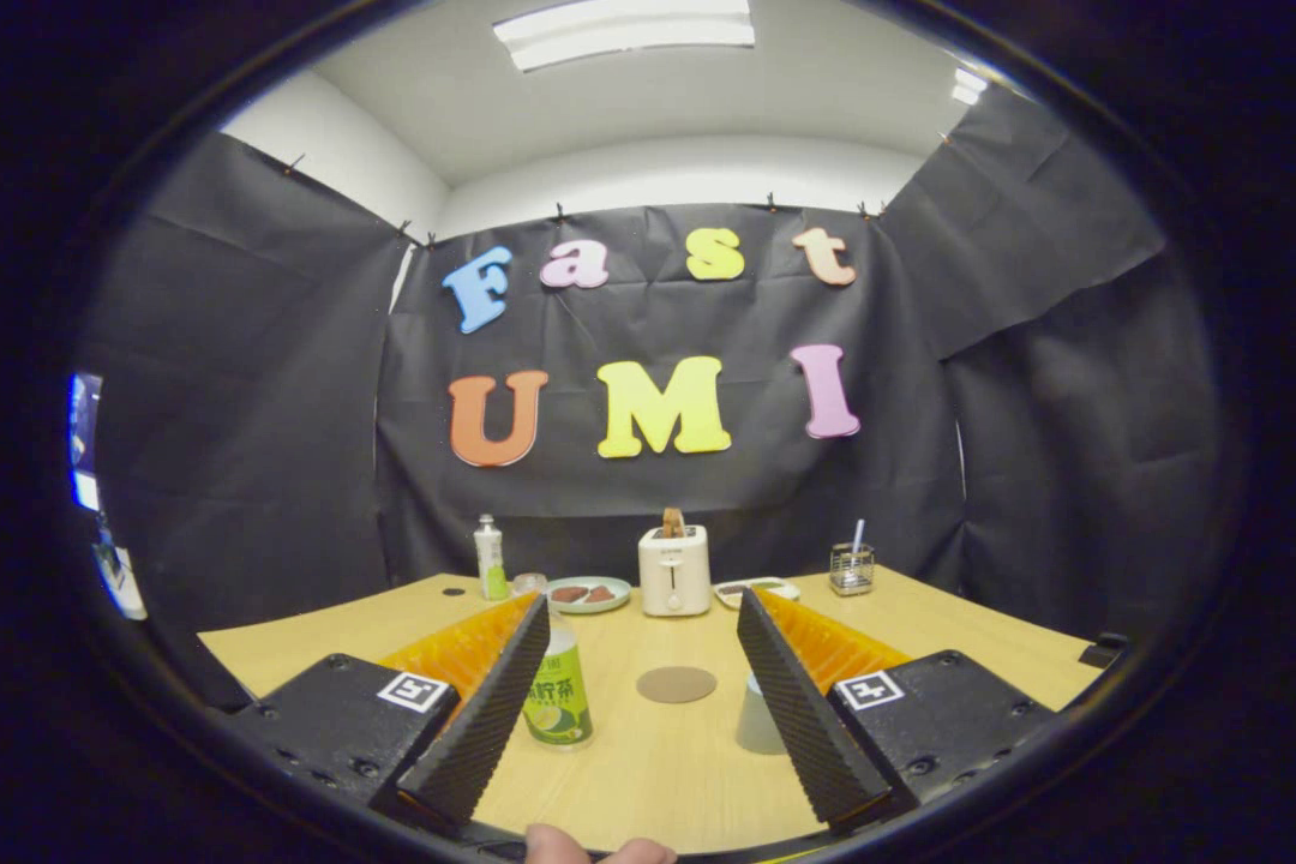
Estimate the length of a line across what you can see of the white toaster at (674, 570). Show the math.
True span ~ 12.7 cm
Edges: (640, 572), (710, 569)
Span in pixels = sqrt((710 - 640)**2 + (572 - 569)**2) = 70 px
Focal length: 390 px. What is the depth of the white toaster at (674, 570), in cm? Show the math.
Distance from the camera = focal length * true span / span in pixels = 390 * 12.7 / 70 = 70.8 cm
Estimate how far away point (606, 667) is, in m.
0.432
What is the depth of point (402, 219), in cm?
121.4
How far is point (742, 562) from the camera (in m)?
0.912
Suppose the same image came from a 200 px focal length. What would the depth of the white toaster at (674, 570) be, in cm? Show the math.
Distance from the camera = focal length * true span / span in pixels = 200 * 12.7 / 70 = 36.3 cm
